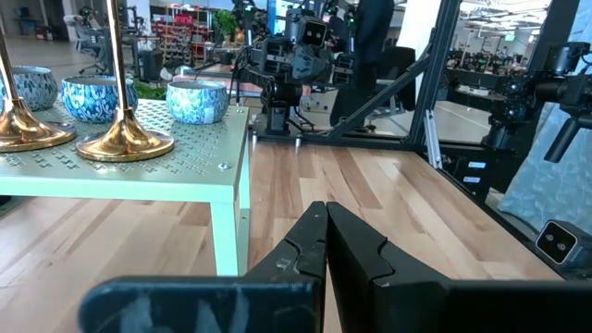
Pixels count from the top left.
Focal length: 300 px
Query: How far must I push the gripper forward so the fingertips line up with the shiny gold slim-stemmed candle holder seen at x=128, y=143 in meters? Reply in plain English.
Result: Around 0.101 m to go.
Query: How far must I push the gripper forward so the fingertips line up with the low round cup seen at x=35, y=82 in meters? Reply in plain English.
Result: Around 0.198 m to go.
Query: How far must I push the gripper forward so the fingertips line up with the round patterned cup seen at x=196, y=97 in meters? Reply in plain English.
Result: Around 0.195 m to go.
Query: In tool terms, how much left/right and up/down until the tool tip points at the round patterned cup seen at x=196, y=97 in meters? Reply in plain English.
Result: Roughly 0.108 m to the left and 0.022 m up.
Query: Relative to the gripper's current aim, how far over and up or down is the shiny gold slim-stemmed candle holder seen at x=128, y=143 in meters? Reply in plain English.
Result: About 0.127 m to the left and 0.002 m up.
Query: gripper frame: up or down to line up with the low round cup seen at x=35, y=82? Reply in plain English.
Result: To aim directly at the low round cup seen at x=35, y=82, the end effector must shift, in its own frame, up.
